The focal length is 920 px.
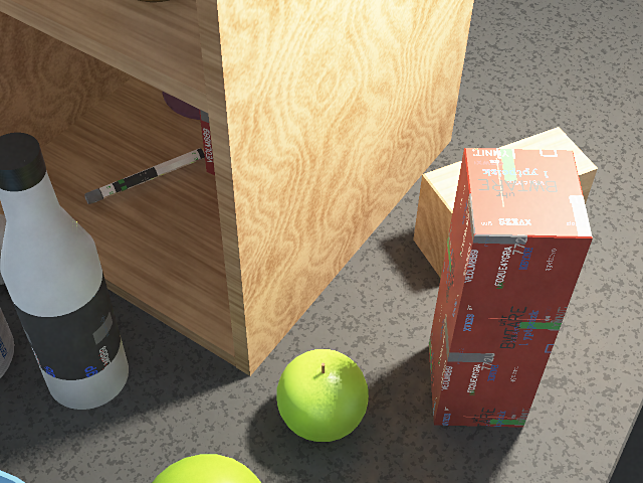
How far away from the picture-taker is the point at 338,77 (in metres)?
0.58

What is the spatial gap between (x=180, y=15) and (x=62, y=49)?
29.3 cm

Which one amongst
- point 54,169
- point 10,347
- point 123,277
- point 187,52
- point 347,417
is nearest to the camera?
point 187,52

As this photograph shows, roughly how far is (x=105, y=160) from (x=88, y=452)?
278 millimetres

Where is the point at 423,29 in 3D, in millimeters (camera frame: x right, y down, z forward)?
(75, -155, 671)

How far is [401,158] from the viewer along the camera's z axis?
756 millimetres

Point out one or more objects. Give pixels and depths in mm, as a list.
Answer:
- box [504,283]: 532 mm
- pencil [144,176]: 788 mm
- bottle [57,284]: 559 mm

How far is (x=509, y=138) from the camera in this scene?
2.807 feet

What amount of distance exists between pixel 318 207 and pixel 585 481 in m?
0.27

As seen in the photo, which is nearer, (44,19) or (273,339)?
(44,19)

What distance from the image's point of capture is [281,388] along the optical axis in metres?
0.63

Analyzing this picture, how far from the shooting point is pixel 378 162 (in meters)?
0.71

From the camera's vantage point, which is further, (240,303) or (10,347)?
(10,347)

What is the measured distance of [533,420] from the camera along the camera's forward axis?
0.67m

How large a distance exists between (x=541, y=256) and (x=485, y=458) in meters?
0.20

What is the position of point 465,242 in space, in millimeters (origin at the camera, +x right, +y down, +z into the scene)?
(83, 0, 530)

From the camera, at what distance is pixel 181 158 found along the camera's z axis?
80.1 centimetres

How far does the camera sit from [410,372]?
68.9cm
